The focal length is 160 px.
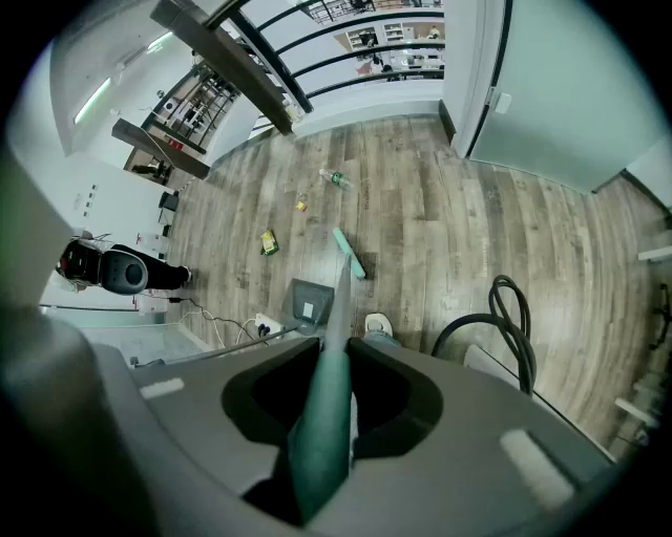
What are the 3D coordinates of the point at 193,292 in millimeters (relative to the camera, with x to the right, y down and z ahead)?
(-1437, 291, 1272)

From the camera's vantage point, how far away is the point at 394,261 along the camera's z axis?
25.92 inches

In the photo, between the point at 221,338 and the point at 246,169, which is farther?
the point at 246,169

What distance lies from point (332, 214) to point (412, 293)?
53.3 cm

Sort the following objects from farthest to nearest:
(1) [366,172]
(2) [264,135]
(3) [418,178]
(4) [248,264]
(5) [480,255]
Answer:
(2) [264,135] → (4) [248,264] → (1) [366,172] → (3) [418,178] → (5) [480,255]

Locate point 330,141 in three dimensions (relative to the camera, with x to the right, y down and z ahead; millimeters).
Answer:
(-39, -783, 869)

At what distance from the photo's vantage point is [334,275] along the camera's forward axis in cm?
74.9

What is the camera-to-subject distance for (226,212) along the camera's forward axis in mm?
1174

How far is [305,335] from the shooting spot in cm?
76.3

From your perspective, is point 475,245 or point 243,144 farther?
point 243,144

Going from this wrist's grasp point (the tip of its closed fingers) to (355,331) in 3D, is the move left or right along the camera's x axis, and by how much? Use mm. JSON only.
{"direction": "right", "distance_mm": 93}

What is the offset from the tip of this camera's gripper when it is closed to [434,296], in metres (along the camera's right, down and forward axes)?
(0.406, 0.082, 0.476)

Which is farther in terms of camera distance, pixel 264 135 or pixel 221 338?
pixel 264 135

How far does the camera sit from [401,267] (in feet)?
2.113

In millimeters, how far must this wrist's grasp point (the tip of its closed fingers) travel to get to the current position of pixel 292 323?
774

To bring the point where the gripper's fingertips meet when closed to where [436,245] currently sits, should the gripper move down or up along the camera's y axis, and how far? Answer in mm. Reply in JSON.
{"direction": "up", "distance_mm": 126}

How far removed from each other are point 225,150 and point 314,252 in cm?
220.7

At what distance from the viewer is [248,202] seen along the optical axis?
106.7cm

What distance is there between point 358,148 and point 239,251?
1023 mm

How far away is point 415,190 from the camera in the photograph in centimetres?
65.7

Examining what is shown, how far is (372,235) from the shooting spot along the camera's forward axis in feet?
2.318

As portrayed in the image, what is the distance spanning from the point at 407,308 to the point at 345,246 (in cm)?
36.3

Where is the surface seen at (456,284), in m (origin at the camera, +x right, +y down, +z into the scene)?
(0.486, 0.087, 0.554)

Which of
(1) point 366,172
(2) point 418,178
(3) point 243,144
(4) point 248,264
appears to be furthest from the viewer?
(3) point 243,144

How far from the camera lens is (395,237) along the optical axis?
66.8 centimetres

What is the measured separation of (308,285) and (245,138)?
262.3 cm

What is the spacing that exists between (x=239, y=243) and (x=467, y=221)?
1350 millimetres
